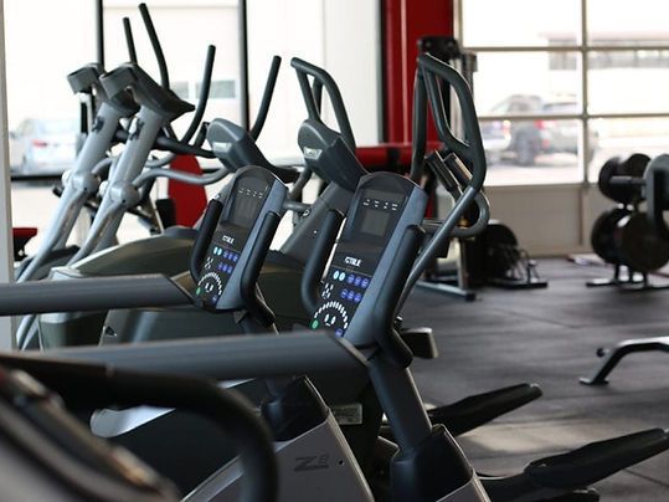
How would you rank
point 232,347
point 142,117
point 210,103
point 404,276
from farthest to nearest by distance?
1. point 210,103
2. point 142,117
3. point 404,276
4. point 232,347

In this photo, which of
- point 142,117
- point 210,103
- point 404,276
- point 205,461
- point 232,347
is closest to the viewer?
point 232,347

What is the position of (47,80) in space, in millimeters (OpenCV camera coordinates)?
(-2132, -1269, 10377)

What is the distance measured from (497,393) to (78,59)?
24.2ft

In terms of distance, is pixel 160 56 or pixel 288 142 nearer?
pixel 160 56

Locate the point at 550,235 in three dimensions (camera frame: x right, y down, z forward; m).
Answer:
(1.87, -0.13, 11.99)

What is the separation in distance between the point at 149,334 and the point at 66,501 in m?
2.86

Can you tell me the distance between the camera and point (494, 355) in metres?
6.82

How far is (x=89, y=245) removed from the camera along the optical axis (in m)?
4.61

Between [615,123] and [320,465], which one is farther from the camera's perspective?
[615,123]

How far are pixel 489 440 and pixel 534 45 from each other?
24.6 feet

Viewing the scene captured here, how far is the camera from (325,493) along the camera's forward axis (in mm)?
2213

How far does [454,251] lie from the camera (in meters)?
9.86

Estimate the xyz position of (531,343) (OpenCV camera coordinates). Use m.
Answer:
(1.02, 0.48, 7.20)

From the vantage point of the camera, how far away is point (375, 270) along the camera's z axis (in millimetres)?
2068

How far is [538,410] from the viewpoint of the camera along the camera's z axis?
5.36m

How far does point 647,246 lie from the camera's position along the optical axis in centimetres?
871

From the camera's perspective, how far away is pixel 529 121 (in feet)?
38.9

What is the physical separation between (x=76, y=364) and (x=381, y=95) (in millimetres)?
10754

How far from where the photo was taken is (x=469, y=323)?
8083 mm

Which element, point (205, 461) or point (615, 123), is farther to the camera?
point (615, 123)

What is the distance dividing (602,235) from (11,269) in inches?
215

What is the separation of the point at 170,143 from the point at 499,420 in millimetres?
1641
